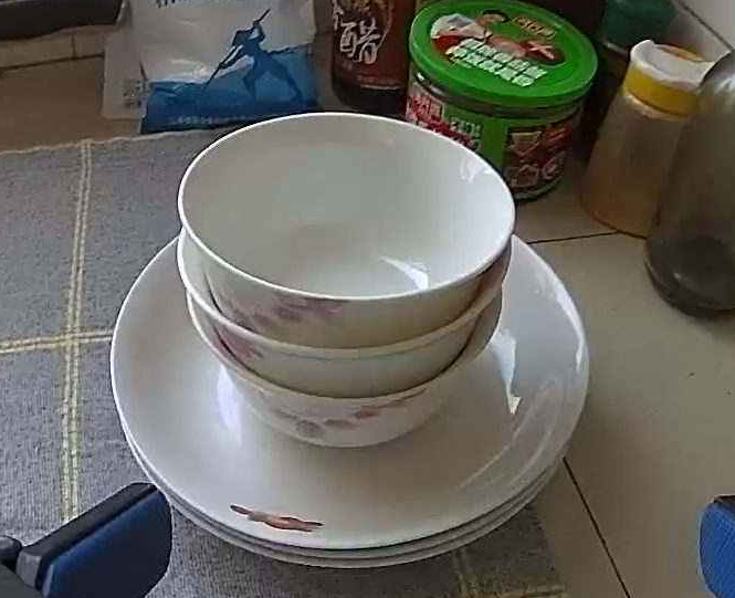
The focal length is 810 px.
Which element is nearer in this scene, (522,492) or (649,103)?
(522,492)

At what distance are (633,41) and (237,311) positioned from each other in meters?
0.300

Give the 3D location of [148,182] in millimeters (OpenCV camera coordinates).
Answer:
(-124, -65, 453)

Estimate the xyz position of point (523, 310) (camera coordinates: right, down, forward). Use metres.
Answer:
(0.066, 0.005, 0.347)

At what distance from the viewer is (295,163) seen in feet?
0.993

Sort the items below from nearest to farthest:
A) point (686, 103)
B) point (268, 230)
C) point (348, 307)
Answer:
point (348, 307) < point (268, 230) < point (686, 103)

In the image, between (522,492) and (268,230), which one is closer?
(522,492)

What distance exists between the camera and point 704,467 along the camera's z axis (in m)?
0.332

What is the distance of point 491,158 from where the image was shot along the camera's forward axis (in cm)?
43.1

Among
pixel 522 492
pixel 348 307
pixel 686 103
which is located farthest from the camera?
pixel 686 103

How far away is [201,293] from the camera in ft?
0.840

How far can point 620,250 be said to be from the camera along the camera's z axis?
0.436 metres

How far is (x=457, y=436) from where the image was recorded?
1.015 feet

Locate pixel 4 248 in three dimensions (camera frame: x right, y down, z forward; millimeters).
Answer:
(-194, -27, 409)

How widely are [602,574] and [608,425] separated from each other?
75mm

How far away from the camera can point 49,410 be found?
0.336m

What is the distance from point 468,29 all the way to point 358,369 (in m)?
0.261

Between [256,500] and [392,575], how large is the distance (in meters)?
0.058

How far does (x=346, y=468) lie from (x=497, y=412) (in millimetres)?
65

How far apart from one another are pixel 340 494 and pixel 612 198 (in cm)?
24.5

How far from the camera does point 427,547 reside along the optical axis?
259mm

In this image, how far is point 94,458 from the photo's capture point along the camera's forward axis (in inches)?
12.61

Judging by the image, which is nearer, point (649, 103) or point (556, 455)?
point (556, 455)
